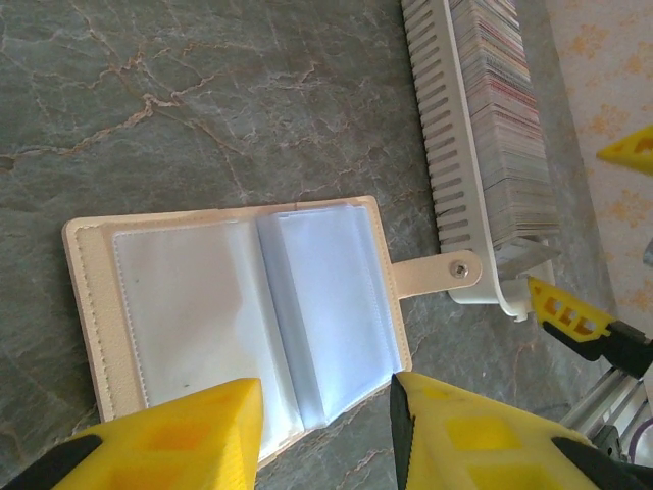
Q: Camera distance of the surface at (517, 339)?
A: 344 mm
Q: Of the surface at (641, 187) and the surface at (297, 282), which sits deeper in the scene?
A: The surface at (641, 187)
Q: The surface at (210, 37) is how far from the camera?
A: 185 mm
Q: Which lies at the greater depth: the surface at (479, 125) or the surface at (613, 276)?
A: The surface at (613, 276)
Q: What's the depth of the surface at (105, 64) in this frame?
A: 150 mm
